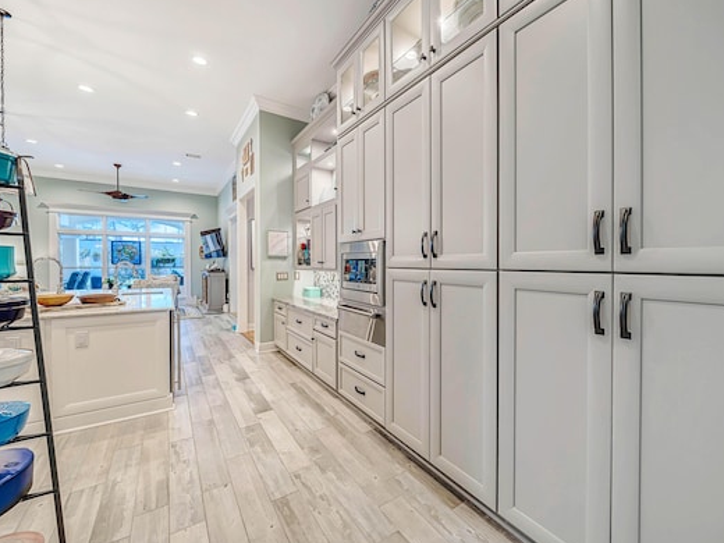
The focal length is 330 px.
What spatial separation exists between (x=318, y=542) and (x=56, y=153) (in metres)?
8.37

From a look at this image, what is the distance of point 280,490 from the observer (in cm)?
185

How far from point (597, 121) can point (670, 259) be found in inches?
20.2

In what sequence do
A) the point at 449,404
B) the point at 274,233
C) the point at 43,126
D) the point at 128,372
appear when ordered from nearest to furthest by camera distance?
the point at 449,404
the point at 128,372
the point at 274,233
the point at 43,126

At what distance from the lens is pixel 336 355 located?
9.66ft

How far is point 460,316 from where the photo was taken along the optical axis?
166cm

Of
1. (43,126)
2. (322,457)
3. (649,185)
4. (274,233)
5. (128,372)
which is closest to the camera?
(649,185)

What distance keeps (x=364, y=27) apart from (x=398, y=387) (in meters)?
2.57

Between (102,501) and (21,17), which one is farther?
(21,17)

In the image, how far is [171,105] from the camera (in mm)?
4463

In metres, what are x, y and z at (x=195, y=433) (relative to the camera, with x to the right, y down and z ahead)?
(-1.18, 1.17, 2.51)

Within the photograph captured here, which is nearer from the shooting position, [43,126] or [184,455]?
[184,455]

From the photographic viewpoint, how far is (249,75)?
3.71 m

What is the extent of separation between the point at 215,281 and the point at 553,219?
27.5 feet

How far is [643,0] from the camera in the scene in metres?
0.94

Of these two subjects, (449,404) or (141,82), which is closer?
(449,404)

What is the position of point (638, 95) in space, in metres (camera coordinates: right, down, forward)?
(0.87, -0.55, 0.96)

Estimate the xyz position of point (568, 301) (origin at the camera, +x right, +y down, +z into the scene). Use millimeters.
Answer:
(781, 112, 1177)

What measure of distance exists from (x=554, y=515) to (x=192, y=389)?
3.19 meters

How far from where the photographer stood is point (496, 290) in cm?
145

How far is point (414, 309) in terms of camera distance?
1974 millimetres

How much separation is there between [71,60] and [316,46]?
2522 millimetres

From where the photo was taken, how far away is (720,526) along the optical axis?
0.84 metres
